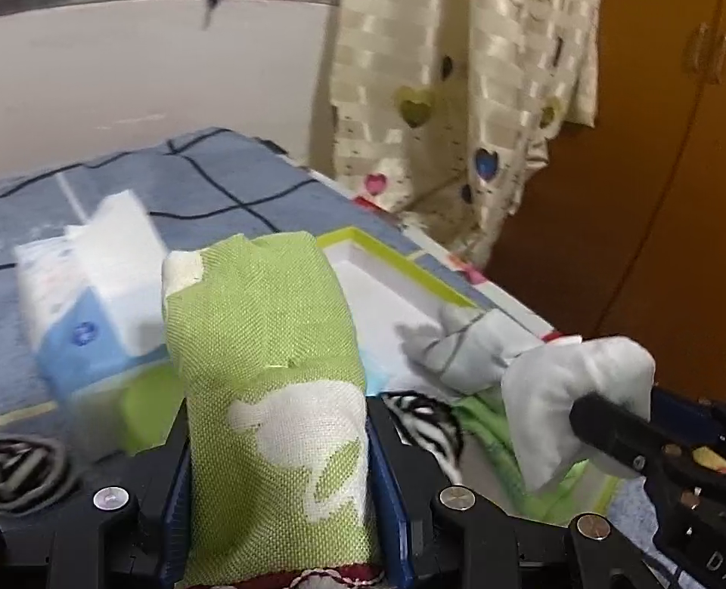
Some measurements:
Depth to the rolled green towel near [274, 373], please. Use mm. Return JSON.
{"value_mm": 104}
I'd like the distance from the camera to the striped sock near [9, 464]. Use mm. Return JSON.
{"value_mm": 169}
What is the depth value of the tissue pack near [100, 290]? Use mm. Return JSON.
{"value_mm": 208}
